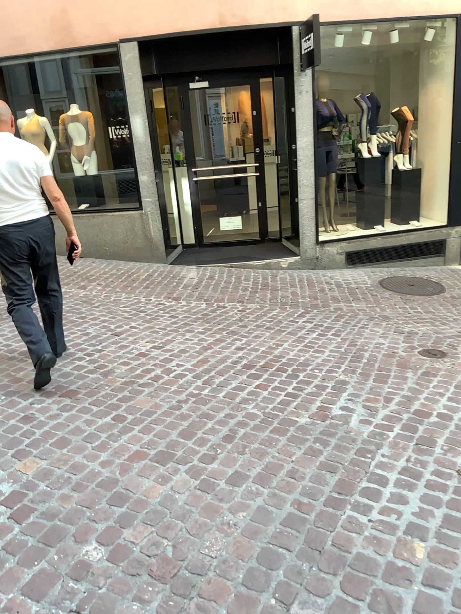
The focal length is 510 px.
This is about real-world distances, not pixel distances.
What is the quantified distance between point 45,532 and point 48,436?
66cm

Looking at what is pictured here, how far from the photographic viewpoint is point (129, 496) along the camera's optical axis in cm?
218

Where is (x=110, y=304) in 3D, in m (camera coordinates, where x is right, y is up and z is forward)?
(-1.13, 0.01, 4.79)

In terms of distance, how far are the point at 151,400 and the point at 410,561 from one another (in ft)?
5.34

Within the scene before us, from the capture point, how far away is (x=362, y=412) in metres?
2.83

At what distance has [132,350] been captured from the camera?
3701 mm

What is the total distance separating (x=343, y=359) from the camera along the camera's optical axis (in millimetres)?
3586

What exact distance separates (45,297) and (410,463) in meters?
2.38

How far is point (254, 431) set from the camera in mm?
2639

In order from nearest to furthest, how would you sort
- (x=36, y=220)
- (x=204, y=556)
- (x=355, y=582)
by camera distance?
(x=355, y=582), (x=204, y=556), (x=36, y=220)

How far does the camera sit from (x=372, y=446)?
98.3 inches

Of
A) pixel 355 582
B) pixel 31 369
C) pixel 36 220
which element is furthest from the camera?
pixel 31 369

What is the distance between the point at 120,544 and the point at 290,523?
2.18 ft

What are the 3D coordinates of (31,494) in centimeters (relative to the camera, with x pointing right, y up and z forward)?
(-87, -82, 222)

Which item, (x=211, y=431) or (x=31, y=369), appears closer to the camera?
(x=211, y=431)

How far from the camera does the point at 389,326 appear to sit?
170 inches

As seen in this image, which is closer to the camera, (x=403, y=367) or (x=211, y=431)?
(x=211, y=431)

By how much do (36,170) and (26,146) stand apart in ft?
0.49

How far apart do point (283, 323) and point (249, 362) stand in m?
0.92

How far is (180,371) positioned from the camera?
3.35 m

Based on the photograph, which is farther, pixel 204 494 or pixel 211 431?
pixel 211 431

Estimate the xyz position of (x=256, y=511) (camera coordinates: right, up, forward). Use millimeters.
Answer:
(104, -840, 2084)

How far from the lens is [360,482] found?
7.33 ft
